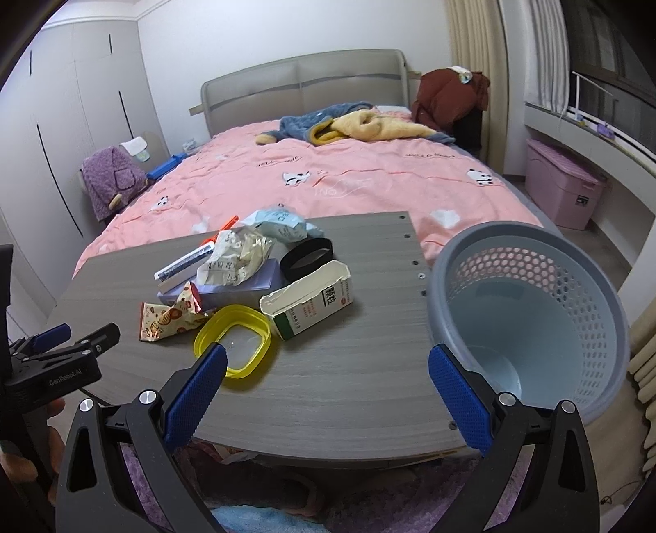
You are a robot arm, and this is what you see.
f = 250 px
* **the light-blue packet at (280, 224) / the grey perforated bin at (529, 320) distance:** 397 mm
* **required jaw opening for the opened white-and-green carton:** 43 mm
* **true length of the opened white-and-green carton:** 78 mm
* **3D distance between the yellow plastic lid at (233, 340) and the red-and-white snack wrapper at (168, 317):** 75 mm
